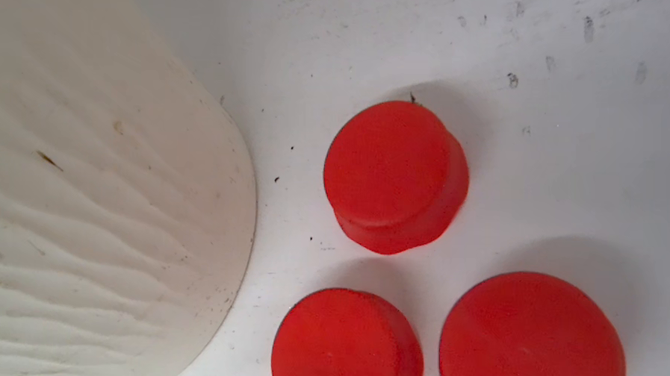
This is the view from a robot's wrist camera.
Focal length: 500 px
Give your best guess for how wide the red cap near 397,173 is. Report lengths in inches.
The red cap near 397,173: about 2.6 in.
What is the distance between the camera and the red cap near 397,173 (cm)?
That's 24.5 cm.
